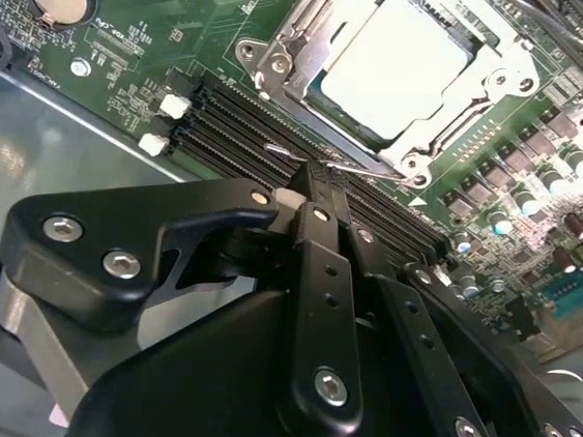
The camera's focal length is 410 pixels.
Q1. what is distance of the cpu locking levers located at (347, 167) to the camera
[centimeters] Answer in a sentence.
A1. From where the picture was taken, the cpu locking levers located at (347, 167) is about 18.4 cm away.

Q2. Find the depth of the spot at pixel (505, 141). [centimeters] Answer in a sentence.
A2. Looking through the camera, the spot at pixel (505, 141) is about 17.3 cm away.

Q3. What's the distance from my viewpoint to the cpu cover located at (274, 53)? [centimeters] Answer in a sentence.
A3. The distance from the camera to the cpu cover located at (274, 53) is 15.2 cm.

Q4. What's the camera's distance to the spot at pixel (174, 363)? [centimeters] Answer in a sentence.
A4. From the lens, the spot at pixel (174, 363) is about 6.2 cm away.

